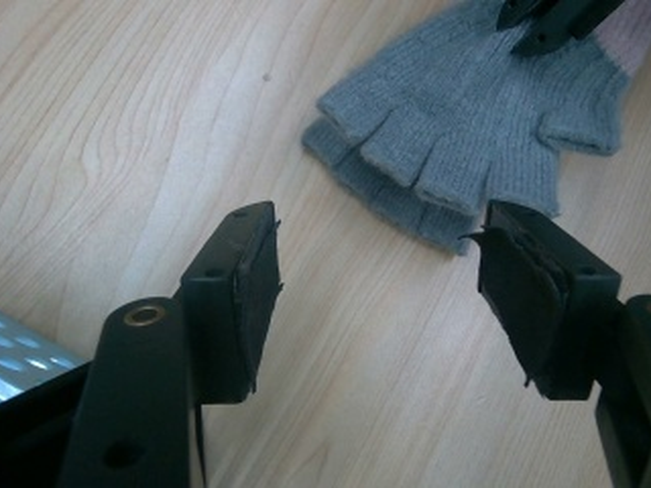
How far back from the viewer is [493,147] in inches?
6.91

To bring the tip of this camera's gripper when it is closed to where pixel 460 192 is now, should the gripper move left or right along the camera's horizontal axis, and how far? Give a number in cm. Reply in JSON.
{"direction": "right", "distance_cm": 4.1}

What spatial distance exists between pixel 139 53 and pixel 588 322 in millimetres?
225

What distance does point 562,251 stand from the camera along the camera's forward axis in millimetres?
81

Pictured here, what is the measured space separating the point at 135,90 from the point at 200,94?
0.030 m

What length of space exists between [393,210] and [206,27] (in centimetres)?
13.1

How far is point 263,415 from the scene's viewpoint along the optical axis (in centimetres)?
18.7

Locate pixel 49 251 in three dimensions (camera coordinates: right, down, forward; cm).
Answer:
(-11.9, 0.3, 19.7)

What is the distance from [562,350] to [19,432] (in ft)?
0.292

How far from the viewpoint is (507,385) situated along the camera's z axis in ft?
0.635

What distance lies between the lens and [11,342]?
15.6cm

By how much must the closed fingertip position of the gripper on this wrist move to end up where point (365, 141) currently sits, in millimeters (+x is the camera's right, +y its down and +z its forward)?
(5, -38, 75)

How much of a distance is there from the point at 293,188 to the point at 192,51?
0.086 m

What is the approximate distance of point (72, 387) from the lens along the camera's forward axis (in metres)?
0.071

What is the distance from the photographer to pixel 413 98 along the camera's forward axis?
0.189 meters

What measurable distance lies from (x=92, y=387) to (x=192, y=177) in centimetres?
15.7

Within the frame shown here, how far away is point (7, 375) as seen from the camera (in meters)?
0.118

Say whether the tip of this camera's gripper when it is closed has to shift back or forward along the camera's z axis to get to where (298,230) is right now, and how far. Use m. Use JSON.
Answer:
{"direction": "forward", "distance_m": 0.097}

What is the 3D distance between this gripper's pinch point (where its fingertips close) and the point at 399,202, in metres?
0.099

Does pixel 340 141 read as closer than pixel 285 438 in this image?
No

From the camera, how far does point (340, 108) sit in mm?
186

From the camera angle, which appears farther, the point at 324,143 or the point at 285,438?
the point at 324,143

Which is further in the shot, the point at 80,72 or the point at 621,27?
the point at 80,72

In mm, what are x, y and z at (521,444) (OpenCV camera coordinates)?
(87, 88, 189)

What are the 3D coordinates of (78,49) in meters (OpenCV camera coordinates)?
(-0.118, -0.093, 0.218)
